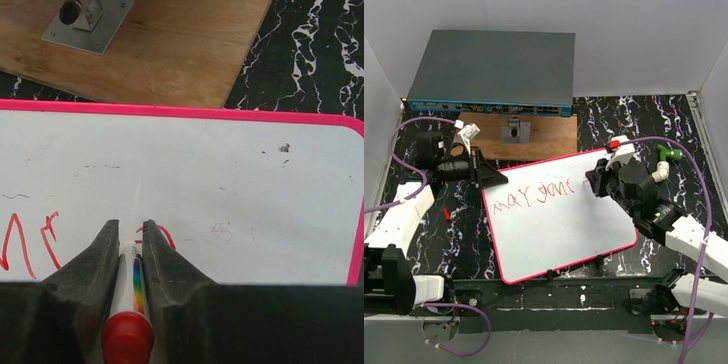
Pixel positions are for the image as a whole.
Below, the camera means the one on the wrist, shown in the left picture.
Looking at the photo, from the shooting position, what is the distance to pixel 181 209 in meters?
0.187

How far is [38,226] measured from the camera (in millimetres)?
182

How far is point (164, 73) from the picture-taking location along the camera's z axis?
40.1cm

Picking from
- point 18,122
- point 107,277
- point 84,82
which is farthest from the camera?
point 84,82

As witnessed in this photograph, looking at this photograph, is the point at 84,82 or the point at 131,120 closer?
the point at 131,120

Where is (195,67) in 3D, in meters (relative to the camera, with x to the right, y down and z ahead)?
(0.015, -0.138, 0.403)

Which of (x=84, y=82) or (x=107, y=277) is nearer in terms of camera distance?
(x=107, y=277)

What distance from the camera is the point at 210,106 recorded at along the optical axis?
1.255 feet

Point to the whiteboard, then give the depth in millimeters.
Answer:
(237, 174), 185 millimeters

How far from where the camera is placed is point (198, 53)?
410 millimetres

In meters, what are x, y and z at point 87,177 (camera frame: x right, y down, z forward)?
(-0.053, -0.002, 0.180)

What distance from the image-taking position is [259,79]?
1.328 feet

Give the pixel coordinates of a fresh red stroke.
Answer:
(170, 237)

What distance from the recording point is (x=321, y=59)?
41.1cm

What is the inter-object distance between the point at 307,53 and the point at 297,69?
0.027m

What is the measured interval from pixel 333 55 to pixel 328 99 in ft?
0.204

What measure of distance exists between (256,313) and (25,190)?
174mm

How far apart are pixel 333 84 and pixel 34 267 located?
0.369m

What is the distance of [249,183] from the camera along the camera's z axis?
18.6 centimetres
